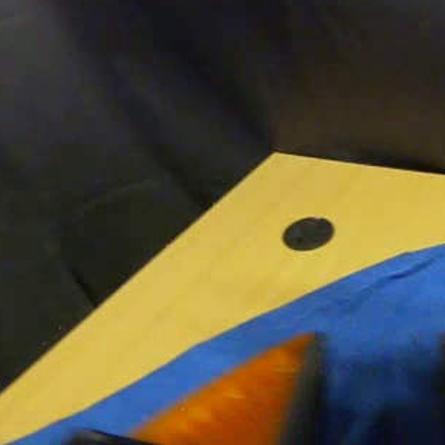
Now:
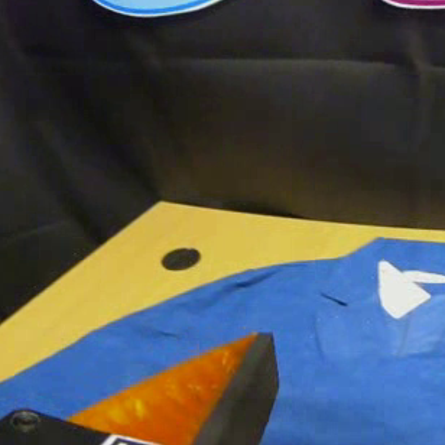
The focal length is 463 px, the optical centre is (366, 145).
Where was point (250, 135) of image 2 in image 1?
[410, 71]
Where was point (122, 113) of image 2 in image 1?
[230, 48]
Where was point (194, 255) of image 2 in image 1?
[325, 227]
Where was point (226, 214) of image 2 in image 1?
[361, 169]
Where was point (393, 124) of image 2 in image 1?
out of view
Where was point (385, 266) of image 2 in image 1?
out of view
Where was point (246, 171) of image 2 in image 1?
[400, 118]
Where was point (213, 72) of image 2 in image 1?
out of view
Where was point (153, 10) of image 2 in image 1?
out of view
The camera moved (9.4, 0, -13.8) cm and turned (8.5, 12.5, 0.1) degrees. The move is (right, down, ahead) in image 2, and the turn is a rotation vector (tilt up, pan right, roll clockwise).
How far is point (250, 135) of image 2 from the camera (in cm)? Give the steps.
Same point in image 1: (410, 71)
Lens distortion: too large to triangulate
Depth ≈ 58.0 cm
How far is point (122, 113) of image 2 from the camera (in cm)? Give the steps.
Same point in image 1: (230, 48)
Lens distortion: too large to triangulate
Depth ≈ 60.4 cm
